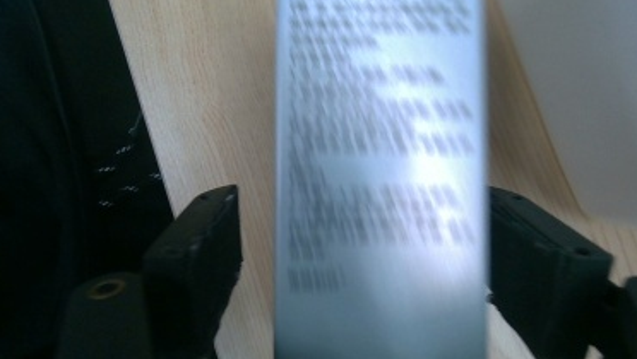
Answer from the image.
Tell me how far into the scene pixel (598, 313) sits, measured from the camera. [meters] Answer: about 0.066 m
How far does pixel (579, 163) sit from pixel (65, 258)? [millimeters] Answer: about 235 mm
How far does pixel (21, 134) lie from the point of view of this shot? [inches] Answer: about 7.2 in
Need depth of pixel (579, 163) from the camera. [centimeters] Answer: about 13.6 cm
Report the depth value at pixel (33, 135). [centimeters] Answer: about 18.4 cm
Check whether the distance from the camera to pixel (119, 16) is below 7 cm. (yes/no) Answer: no
